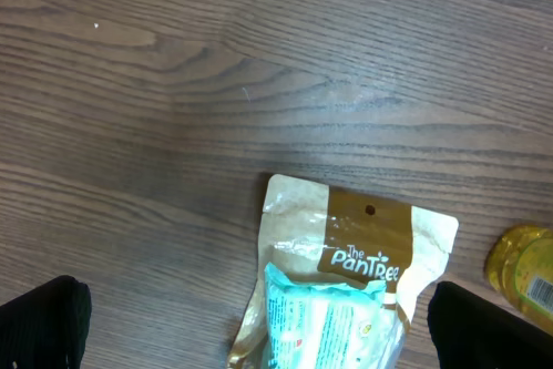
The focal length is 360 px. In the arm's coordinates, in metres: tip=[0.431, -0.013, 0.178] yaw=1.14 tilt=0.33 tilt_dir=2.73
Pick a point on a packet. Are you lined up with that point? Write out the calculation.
Packet: pixel (340, 236)
Going straight down, the gripper lands at: (254, 185)
Error right in the image ≈ 0.058 m
Error up in the image ≈ -0.028 m
Image right, in the arm's axes = (cos(yaw), sin(yaw)) = (cos(1.14), sin(1.14)) = (0.418, 0.909)
Image up, in the arm's axes = (-sin(yaw), cos(yaw)) = (-0.909, 0.418)
Move = error right · image right + error up · image up = 0.058 · (0.418, 0.909) + (-0.028) · (-0.909, 0.418) = (0.050, 0.041) m
New position = tip + move = (0.431, -0.013) + (0.050, 0.041) = (0.481, 0.028) m
Distance to move = √(0.050² + 0.041²) = 0.065 m
Lined up (within 0.02 m)? 0.065 ≥ 0.02, so no
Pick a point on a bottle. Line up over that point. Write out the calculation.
Bottle: pixel (545, 267)
Going straight down, the gripper lands at: (254, 185)
Error right in the image ≈ 0.191 m
Error up in the image ≈ -0.043 m
Image right, in the arm's axes = (cos(yaw), sin(yaw)) = (cos(1.14), sin(1.14)) = (0.418, 0.909)
Image up, in the arm's axes = (-sin(yaw), cos(yaw)) = (-0.909, 0.418)
Move = error right · image right + error up · image up = 0.191 · (0.418, 0.909) + (-0.043) · (-0.909, 0.418) = (0.119, 0.156) m
New position = tip + move = (0.431, -0.013) + (0.119, 0.156) = (0.550, 0.143) m
Distance to move = √(0.119² + 0.156²) = 0.196 m
Already lined up (within 0.02 m)? 0.196 ≥ 0.02, so no
